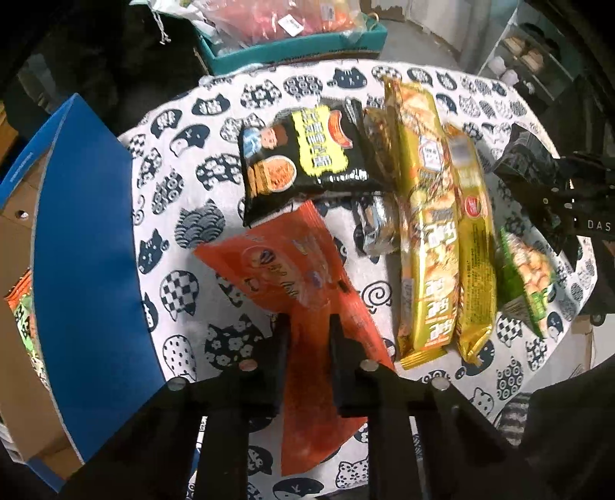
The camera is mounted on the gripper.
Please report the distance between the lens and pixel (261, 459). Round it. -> It's about 12 cm away.
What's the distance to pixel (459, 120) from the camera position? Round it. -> 22 cm from the camera.
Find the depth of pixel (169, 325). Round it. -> Somewhere near 15 cm.
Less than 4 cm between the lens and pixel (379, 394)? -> no
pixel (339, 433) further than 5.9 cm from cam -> yes
